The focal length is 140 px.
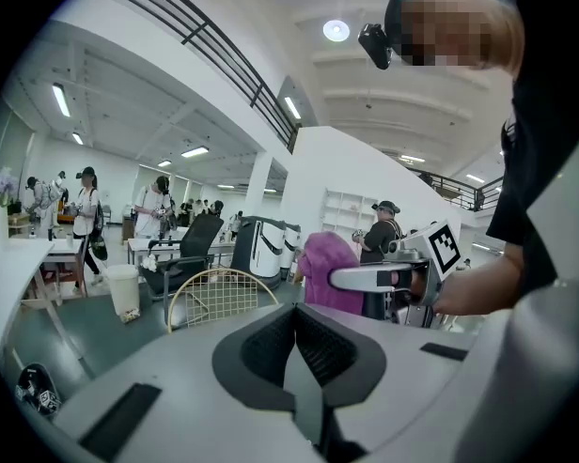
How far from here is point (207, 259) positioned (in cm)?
108.7

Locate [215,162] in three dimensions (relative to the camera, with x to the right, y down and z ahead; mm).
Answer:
(-2447, -2276, 4159)

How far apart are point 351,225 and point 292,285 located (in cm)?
153.4

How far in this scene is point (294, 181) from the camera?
3.176 meters

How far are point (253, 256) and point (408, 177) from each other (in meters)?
3.256

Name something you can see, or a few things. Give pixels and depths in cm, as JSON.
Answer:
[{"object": "cloth", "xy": [328, 268], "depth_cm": 18.4}]

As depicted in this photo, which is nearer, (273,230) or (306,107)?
(273,230)

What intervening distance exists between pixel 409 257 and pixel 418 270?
2.2 cm

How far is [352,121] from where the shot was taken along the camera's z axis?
181.26 inches

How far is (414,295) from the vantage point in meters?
0.154

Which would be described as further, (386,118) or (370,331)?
(386,118)

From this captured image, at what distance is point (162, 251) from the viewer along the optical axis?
4.591ft

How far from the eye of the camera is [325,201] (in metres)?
2.777

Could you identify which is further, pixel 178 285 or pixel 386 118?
pixel 386 118

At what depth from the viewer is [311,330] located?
8.3 cm

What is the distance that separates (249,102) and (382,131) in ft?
18.486

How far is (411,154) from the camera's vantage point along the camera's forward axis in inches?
183.25

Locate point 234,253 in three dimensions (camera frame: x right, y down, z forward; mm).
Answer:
(-835, 328, 2070)
